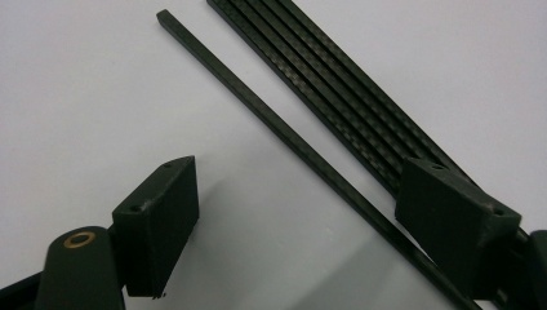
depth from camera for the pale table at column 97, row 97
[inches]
I'd say 4.9 in.
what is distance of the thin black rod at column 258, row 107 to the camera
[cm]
The depth is 12.1 cm.
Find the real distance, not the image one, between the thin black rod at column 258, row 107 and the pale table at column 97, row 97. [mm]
Approximately 73 mm.
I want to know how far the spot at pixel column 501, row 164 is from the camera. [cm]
Looks like 11.4 cm.
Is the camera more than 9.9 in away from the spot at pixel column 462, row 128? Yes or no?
No
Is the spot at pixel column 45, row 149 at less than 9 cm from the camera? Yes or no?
No
